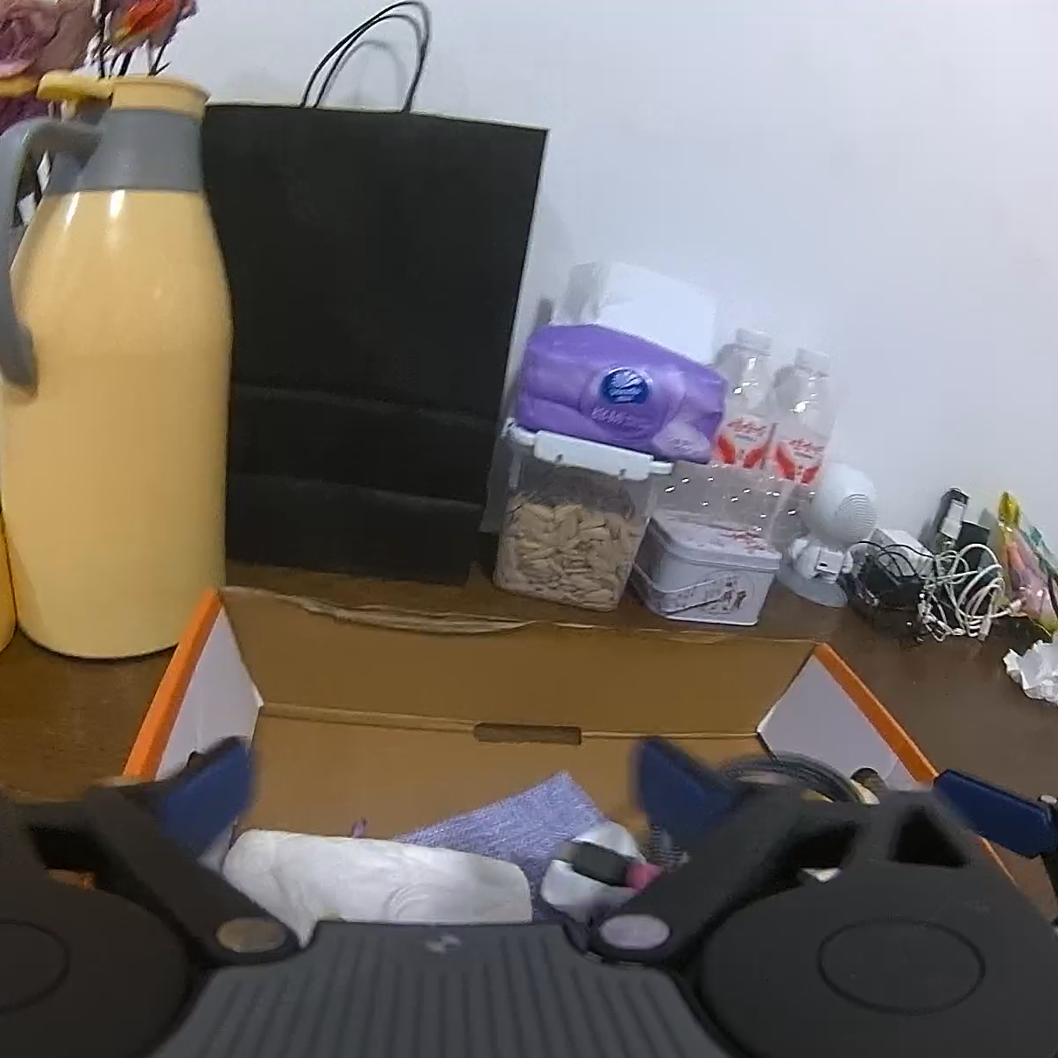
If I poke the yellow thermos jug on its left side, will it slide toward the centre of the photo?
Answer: Yes.
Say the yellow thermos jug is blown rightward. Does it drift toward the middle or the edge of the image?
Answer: The middle.
